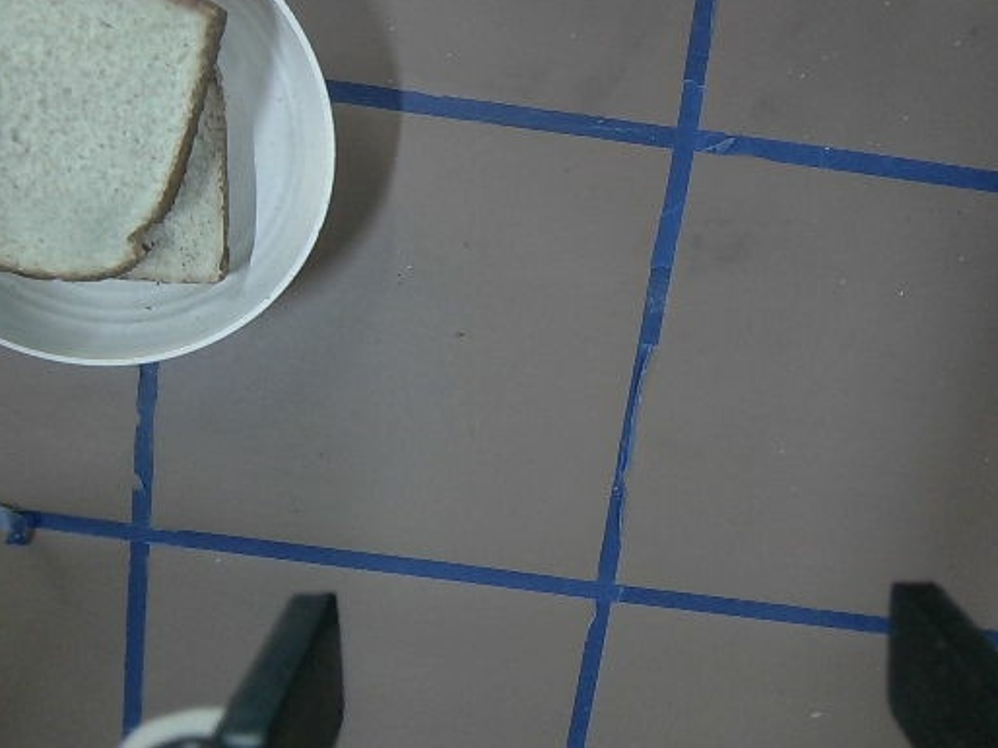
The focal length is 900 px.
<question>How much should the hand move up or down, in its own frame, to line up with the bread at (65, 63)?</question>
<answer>Up by 0.123 m</answer>
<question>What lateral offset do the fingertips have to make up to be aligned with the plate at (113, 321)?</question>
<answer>Left by 0.215 m</answer>
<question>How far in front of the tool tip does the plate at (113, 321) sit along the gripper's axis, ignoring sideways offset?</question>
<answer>0.268 m</answer>
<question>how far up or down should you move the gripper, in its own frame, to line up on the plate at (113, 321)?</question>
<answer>Up by 0.009 m</answer>
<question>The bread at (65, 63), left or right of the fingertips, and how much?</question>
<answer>Left by 0.207 m</answer>
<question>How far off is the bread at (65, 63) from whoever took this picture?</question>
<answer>0.367 m</answer>
